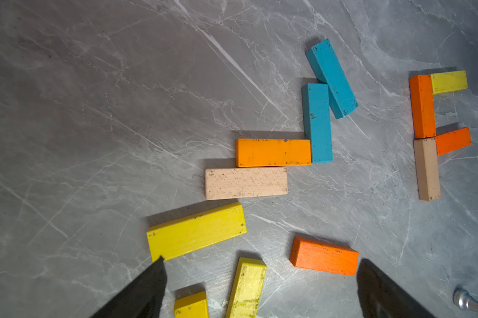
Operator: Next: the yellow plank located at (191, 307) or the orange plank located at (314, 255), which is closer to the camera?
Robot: The yellow plank
